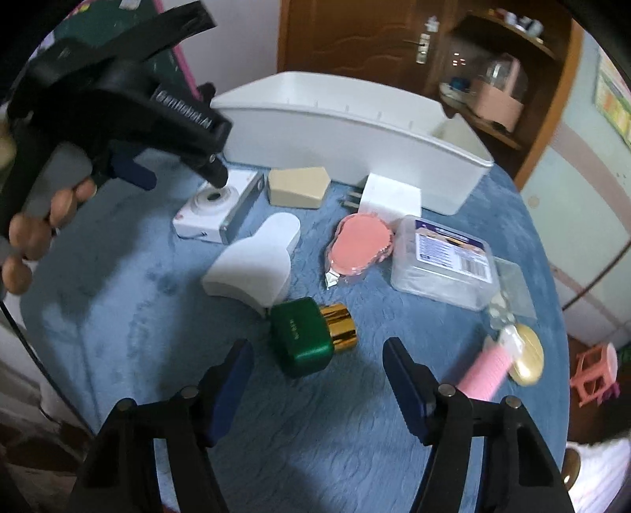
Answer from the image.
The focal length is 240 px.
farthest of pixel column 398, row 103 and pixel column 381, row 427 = Pixel column 398, row 103.
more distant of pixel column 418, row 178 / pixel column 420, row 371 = Pixel column 418, row 178.
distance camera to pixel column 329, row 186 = 22 cm.
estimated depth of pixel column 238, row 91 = 23 cm.
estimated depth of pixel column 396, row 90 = 30 cm.
